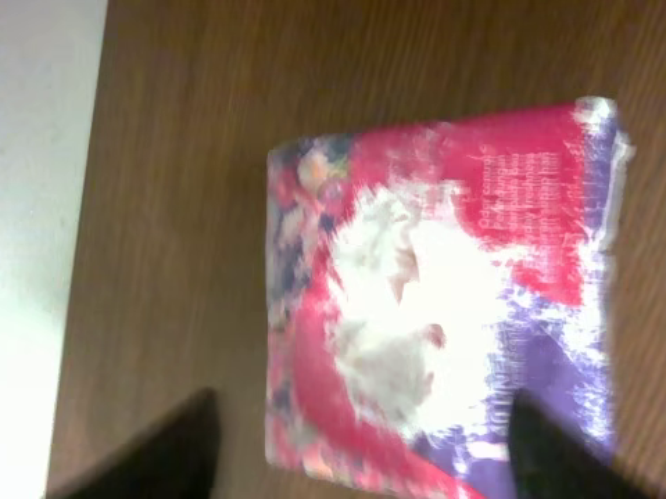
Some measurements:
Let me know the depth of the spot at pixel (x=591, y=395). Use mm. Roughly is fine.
121 millimetres

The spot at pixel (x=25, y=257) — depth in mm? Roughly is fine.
326 millimetres

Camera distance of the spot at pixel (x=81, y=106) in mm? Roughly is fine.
324 millimetres

